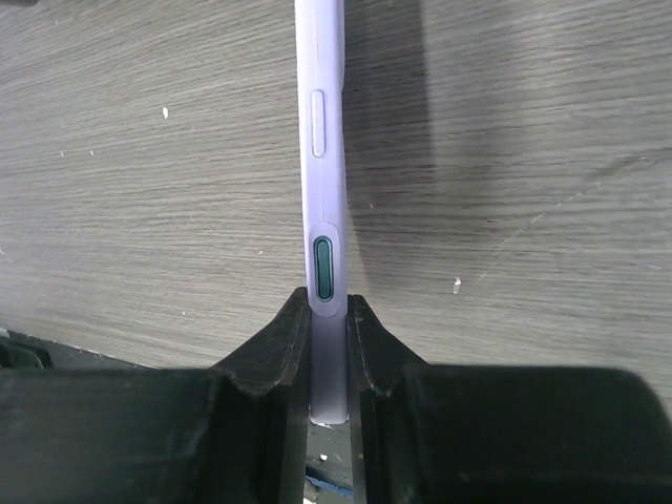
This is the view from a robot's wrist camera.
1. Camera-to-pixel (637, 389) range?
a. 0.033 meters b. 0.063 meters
a
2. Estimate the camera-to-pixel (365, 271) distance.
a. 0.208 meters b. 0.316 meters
a
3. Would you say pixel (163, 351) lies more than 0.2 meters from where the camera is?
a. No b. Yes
b
